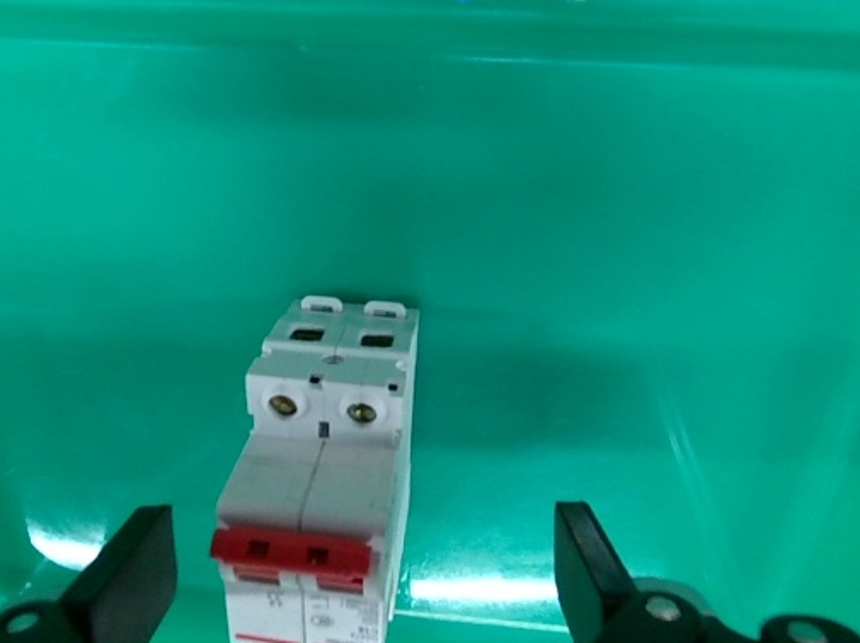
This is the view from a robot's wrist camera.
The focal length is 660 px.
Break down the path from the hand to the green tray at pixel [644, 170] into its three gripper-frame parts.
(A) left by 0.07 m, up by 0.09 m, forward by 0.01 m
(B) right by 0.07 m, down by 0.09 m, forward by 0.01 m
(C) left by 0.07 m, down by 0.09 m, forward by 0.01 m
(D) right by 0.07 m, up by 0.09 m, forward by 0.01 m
D
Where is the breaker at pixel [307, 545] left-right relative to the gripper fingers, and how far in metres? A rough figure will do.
Left by 0.01 m
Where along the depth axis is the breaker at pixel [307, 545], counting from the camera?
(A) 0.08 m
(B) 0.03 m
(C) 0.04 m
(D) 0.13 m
D
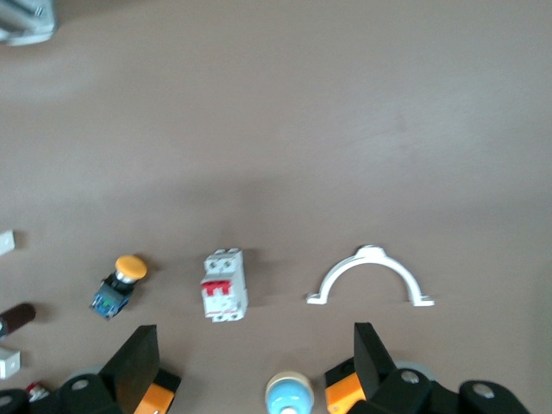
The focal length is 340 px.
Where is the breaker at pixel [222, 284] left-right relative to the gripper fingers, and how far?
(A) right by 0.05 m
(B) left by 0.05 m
B
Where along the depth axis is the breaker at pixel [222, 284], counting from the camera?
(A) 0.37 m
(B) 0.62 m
A
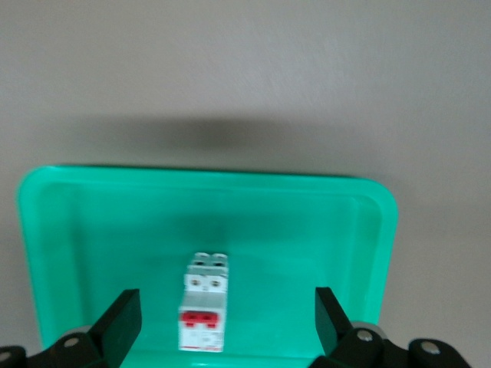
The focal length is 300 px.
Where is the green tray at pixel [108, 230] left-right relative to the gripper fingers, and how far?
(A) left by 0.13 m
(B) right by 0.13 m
A
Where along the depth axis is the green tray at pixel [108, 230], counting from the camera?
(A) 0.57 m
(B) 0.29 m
B
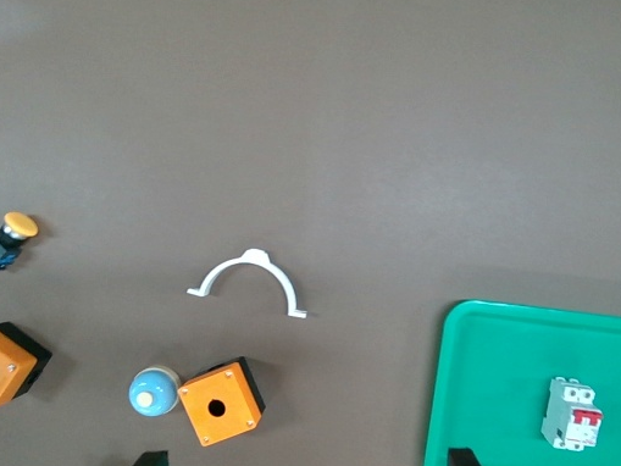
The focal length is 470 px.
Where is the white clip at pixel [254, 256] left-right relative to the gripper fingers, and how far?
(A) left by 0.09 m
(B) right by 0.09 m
A
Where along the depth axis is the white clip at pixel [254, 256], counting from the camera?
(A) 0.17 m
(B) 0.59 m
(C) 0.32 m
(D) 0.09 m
B
